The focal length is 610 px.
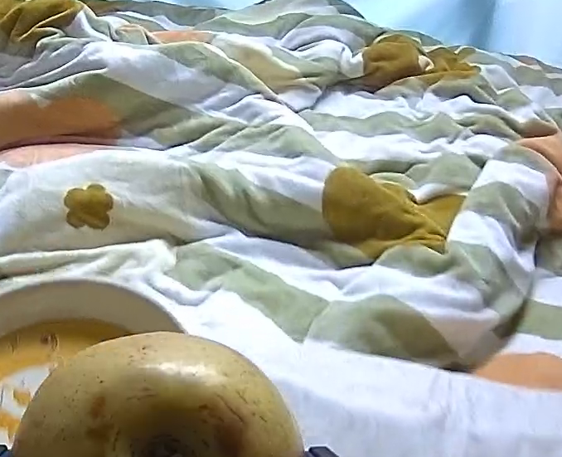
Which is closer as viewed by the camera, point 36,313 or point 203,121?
point 36,313

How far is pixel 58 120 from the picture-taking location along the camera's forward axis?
2.879 ft

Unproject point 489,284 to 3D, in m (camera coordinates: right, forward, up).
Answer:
(0.224, 0.632, -0.053)

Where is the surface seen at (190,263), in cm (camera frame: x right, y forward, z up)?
(-10.8, 73.1, -4.1)

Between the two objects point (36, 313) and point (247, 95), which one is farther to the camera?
point (247, 95)

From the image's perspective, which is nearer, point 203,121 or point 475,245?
point 475,245

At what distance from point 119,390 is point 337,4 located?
1276mm

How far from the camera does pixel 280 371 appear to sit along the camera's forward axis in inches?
15.47

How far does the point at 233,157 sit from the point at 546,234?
44.2cm

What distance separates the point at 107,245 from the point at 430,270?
388 mm

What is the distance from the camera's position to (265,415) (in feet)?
0.38

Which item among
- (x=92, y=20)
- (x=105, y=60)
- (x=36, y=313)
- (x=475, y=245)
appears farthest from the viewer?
(x=92, y=20)

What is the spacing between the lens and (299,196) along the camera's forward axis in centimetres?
76.3

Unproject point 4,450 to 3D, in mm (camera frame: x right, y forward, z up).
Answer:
(-57, 113, -46)

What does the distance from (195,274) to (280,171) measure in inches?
7.08

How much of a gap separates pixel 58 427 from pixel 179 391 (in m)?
0.02

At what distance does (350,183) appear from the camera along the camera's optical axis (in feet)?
2.50

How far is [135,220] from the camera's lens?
75.8cm

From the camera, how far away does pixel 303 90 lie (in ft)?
3.40

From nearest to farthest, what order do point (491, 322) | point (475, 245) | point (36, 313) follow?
1. point (36, 313)
2. point (491, 322)
3. point (475, 245)

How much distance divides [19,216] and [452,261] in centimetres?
52.6

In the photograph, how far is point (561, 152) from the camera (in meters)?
0.86

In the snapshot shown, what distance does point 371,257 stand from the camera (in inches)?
28.45
